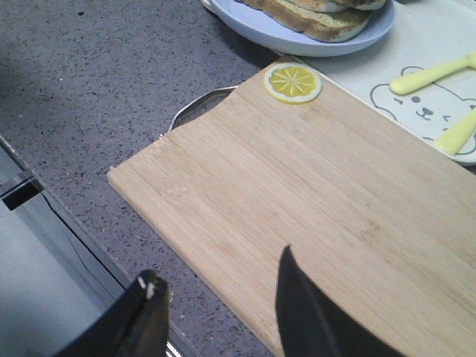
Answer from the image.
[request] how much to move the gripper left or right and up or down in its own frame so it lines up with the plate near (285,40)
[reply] 68mm to the right / 66mm up
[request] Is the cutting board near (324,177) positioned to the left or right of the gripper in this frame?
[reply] right
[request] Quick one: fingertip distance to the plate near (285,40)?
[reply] 342mm
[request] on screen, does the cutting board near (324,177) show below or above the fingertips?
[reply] above
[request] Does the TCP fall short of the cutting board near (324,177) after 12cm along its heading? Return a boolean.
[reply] true
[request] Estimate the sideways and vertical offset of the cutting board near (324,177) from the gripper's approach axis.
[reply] 93mm to the right / 45mm down
